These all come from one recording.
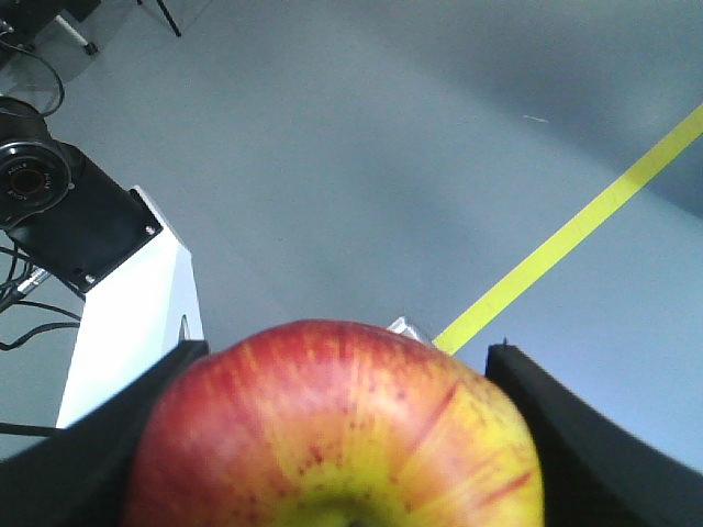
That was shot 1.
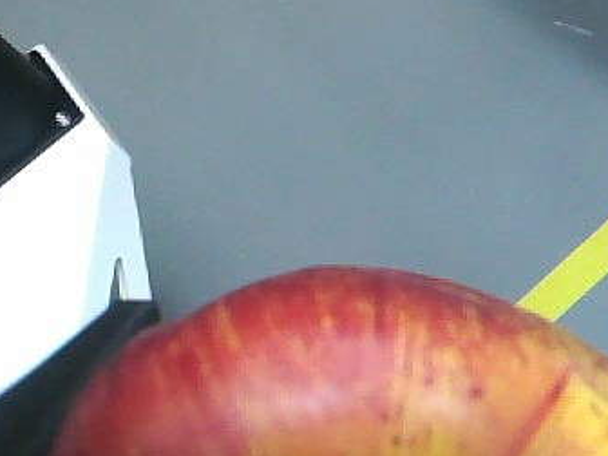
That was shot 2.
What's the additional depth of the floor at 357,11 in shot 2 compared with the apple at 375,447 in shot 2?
About 148.0 cm
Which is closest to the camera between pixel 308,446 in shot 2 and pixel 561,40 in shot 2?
Pixel 308,446 in shot 2
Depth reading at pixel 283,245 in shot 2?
About 137.1 cm
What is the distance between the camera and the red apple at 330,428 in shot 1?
About 8.2 cm
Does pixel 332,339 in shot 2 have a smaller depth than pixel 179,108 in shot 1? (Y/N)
Y
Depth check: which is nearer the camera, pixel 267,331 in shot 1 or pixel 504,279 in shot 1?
Pixel 267,331 in shot 1
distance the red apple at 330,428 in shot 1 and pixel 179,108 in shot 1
About 209.5 cm
